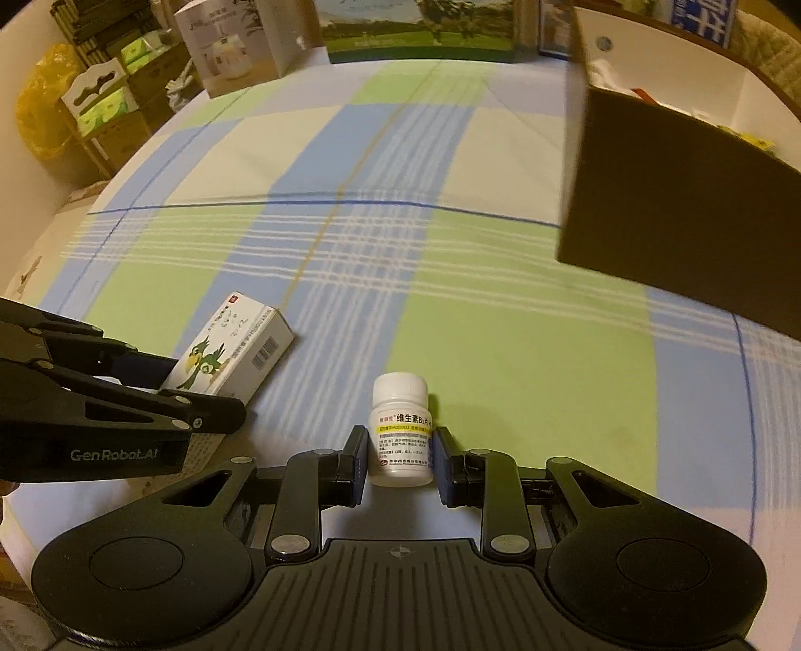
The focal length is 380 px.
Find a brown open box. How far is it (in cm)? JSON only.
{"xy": [671, 215], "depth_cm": 14.7}
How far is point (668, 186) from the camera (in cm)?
13.4
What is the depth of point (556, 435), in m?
0.164
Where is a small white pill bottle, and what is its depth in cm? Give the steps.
Location: (400, 430)
Endpoints: (399, 371), (400, 487)
Size in the image = sqrt((400 - 399)**2 + (487 - 371)**2) = 116 px
Real size ~ 4.5 cm
Depth = focal length * real size / size in the image = 380 * 4.5 / 116 = 14.7 cm
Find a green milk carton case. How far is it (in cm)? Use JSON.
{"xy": [420, 24], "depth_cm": 36.2}
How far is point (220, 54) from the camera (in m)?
0.393
